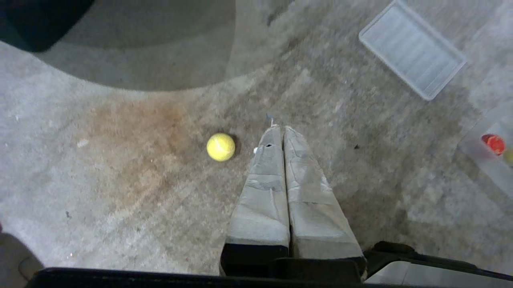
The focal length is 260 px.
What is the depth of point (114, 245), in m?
0.598
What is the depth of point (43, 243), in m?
0.589
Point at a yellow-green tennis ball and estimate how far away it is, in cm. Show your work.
Pixel: (219, 144)
Endpoints: (206, 147), (235, 147)
Span in pixels = 235 - 206 = 29 px
Real span ≈ 6.6 cm
Depth = focal length · real span / span in pixels = 260 · 6.6 / 29 = 59.2 cm
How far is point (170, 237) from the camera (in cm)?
60.8
